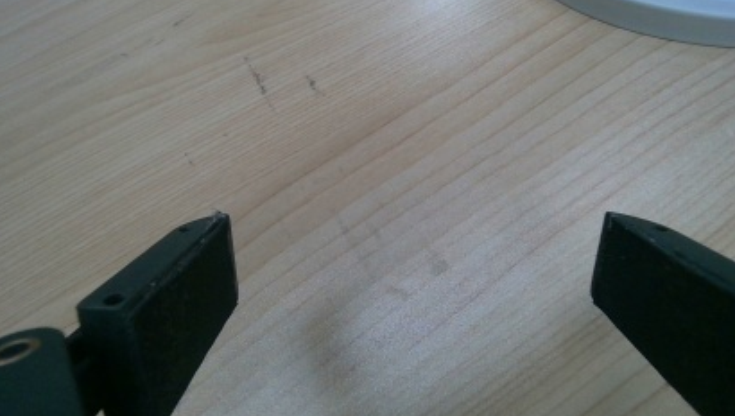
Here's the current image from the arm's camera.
Operator: What is the depth value of point (171,311)? [cm] Format: JSON
Robot: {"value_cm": 7.0}
Operator: What's the camera's distance to point (298,133)? [cm] Format: JSON
Robot: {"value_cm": 16.8}
Operator: Please tell me whether point (447,27) or point (284,309) is farther from the camera. Format: JSON
Robot: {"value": "point (447,27)"}
Operator: From where the camera is, is point (94,273) the more distant one compared to point (339,45)? Format: JSON
Robot: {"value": false}
Operator: How far does the camera sit from point (384,17)? [cm] Format: JSON
Robot: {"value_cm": 19.0}
